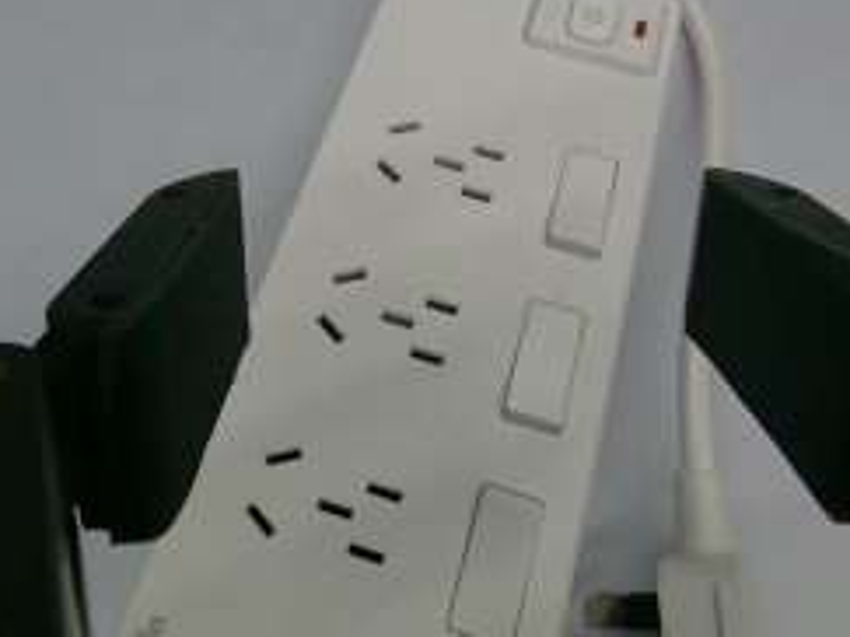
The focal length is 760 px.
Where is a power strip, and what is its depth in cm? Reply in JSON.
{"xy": [379, 519], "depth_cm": 16.2}
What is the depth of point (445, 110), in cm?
20.6
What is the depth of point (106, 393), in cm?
7.2
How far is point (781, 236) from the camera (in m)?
0.088
